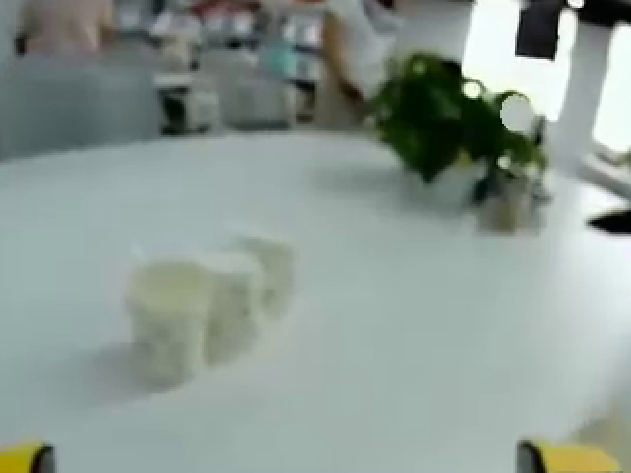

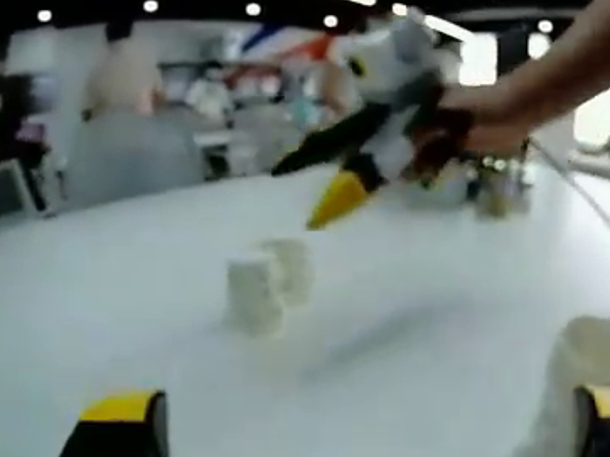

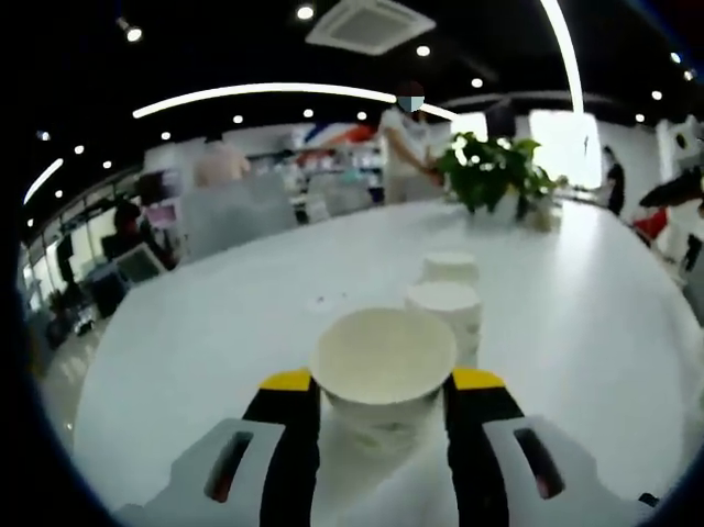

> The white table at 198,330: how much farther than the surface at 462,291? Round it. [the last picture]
0.11 m
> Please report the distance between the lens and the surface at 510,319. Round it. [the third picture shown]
0.24 m
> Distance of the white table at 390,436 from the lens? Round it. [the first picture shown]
0.30 m
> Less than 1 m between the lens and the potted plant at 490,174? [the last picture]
Yes
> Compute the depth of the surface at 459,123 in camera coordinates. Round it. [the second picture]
0.27 m
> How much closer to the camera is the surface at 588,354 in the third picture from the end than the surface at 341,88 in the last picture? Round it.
2.49 m
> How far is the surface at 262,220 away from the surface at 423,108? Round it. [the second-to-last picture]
0.52 m
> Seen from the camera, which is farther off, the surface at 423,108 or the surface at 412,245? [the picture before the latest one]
The surface at 412,245
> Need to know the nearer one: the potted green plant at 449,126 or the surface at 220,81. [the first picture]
The potted green plant at 449,126
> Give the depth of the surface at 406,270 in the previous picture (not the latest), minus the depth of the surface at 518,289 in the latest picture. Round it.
0.20 m
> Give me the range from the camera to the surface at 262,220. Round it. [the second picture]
0.76 m
